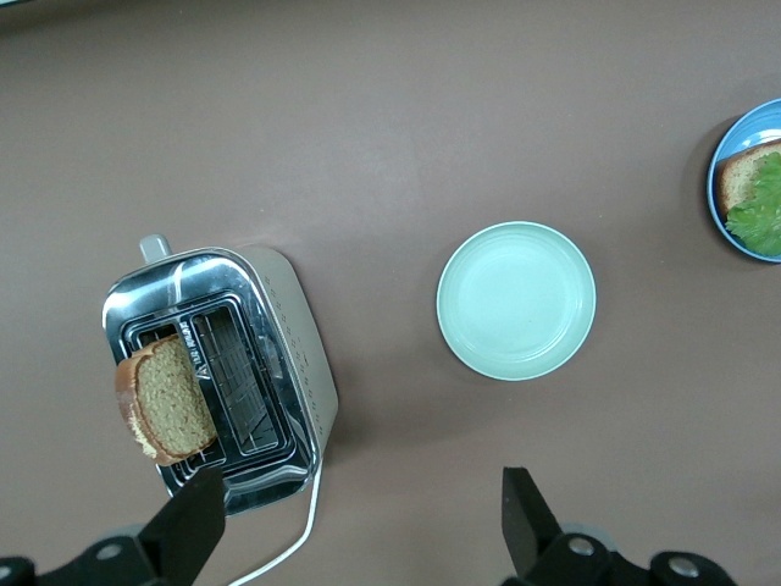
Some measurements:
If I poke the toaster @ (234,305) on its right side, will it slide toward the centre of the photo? No
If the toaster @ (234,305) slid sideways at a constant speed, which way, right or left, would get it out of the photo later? Right
